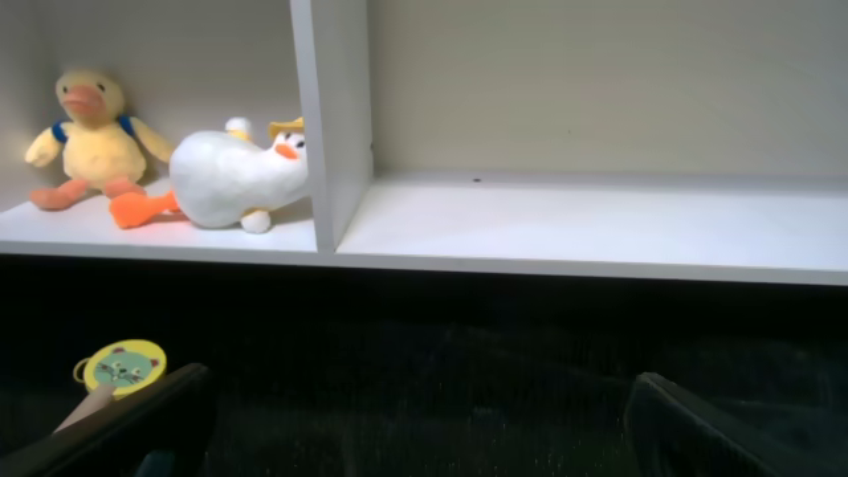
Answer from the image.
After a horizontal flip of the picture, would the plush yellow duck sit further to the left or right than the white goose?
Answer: Right.
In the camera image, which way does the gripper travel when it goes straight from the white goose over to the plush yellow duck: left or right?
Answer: Left.
